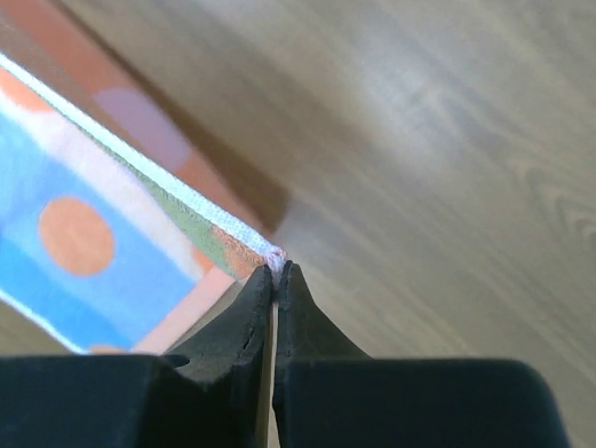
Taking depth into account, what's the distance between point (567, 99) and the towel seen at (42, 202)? 0.273 m
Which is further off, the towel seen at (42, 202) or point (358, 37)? the towel seen at (42, 202)
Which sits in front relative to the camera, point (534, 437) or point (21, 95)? point (534, 437)
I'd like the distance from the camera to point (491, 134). 0.219 m
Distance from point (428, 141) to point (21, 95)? 0.205 m
